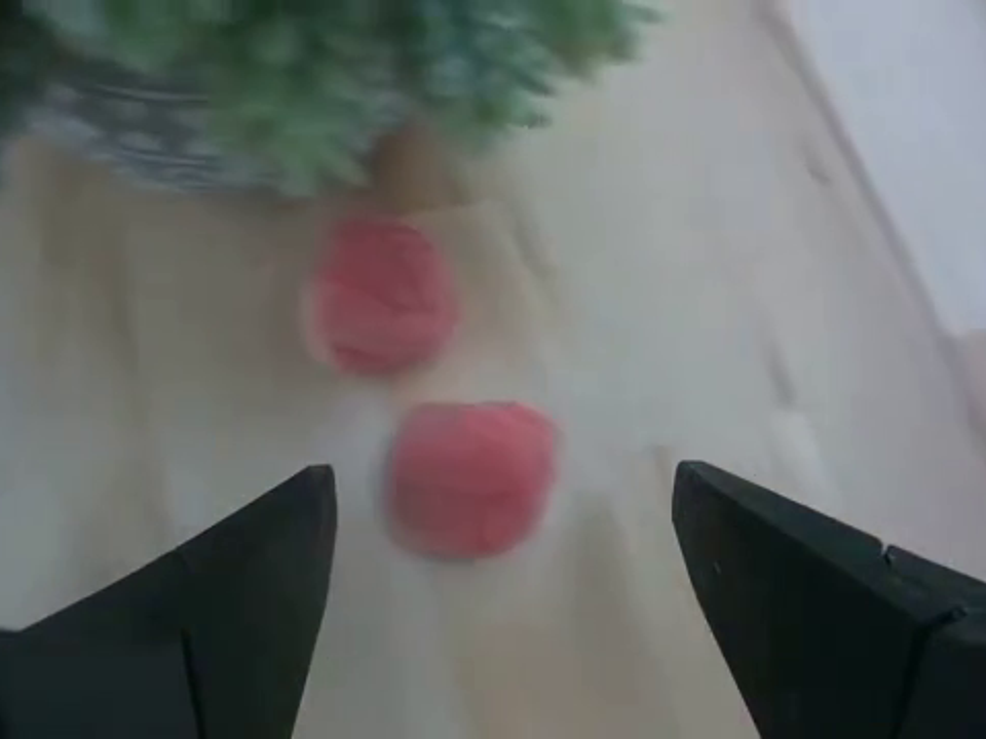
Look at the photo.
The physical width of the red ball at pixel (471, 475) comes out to 3.2 cm.
